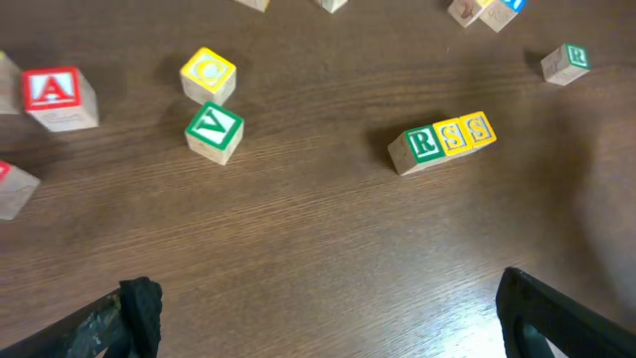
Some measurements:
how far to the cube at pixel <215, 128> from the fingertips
approx. 166 millimetres

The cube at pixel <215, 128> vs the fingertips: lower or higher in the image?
higher

